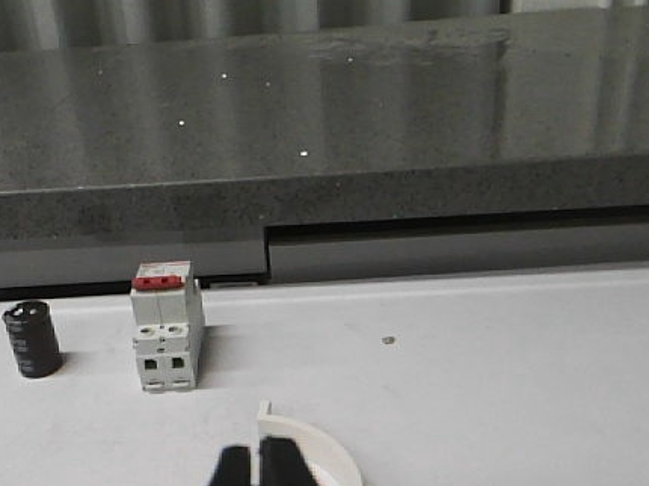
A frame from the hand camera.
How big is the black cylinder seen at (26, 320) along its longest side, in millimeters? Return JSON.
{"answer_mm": 53}
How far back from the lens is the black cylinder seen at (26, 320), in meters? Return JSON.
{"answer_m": 0.487}
